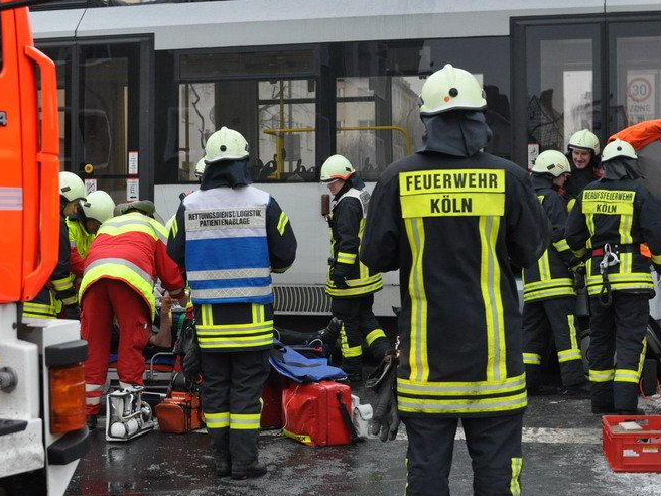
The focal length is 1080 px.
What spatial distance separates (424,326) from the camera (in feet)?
13.7

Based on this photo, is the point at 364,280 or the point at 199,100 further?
the point at 199,100

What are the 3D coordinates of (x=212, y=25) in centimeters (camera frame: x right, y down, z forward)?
(-122, -229, 1111)

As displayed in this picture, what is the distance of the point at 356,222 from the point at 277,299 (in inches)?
77.2

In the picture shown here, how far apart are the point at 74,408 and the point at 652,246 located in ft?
17.6

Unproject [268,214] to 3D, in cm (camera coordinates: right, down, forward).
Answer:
(-37, -20, 645)

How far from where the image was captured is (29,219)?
340 centimetres

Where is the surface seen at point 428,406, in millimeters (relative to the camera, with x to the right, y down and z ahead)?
(371, 602, 4134)

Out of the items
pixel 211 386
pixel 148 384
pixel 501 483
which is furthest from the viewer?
pixel 148 384

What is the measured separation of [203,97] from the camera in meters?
11.1

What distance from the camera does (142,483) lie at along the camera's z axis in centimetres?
617

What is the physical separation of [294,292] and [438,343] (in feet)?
22.2

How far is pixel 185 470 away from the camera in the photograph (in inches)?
256

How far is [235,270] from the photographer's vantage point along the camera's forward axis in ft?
21.0

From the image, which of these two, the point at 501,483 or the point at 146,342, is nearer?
the point at 501,483

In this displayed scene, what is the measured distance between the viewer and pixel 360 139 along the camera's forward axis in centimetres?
1078

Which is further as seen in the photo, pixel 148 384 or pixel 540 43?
pixel 540 43

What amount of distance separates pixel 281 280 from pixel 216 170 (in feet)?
14.7

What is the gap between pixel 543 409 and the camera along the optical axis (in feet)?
27.2

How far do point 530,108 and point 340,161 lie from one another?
2065mm

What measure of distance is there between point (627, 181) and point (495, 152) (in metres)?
2.79

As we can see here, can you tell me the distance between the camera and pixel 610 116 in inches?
407

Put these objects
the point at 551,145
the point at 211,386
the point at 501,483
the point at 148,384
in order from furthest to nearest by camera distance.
the point at 551,145 > the point at 148,384 > the point at 211,386 > the point at 501,483
